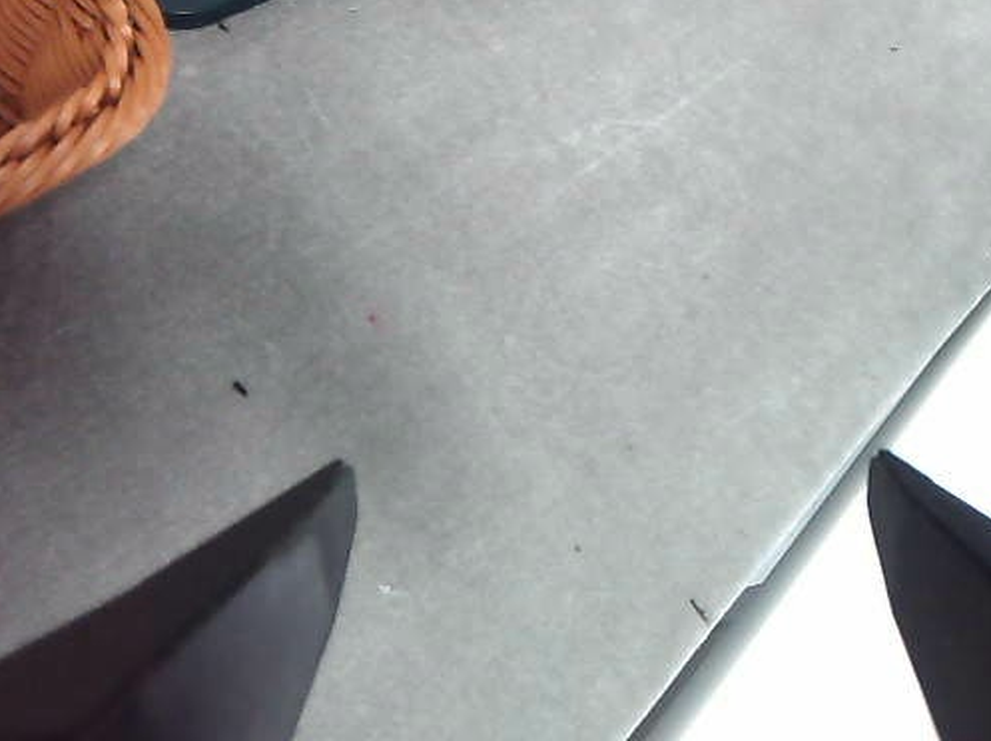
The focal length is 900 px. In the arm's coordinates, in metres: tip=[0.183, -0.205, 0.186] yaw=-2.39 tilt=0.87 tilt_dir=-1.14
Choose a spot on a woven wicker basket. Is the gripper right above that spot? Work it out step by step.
Woven wicker basket: pixel (66, 42)
Spot straight below the gripper: (420, 606)
Gap right in the image ≈ -0.110 m
Gap up in the image ≈ 0.126 m
Image right, in the arm's axes = (cos(yaw), sin(yaw)) = (cos(-2.39), sin(-2.39)) = (-0.731, -0.683)
Image up, in the arm's axes = (-sin(yaw), cos(yaw)) = (0.683, -0.731)
Move = gap right × image right + gap up × image up = -0.110 × (-0.731, -0.683) + 0.126 × (0.683, -0.731) = (0.166, -0.017) m
New position = tip + move = (0.183, -0.205) + (0.166, -0.017) = (0.349, -0.222) m
Distance to move = √(0.166² + (-0.017)²) = 0.167 m
Lined up (within 0.02 m)? 0.167 ≥ 0.02, so no
